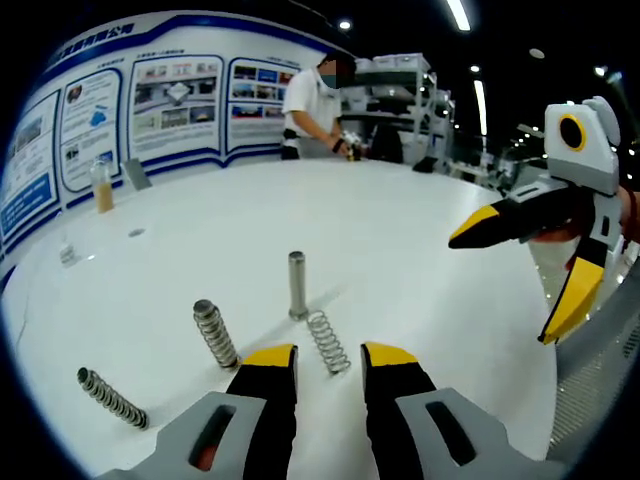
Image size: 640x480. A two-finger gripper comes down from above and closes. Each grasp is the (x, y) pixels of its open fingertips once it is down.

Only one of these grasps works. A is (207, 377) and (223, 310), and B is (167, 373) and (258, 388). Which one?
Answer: A

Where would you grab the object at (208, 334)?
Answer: [[193, 351], [244, 329]]

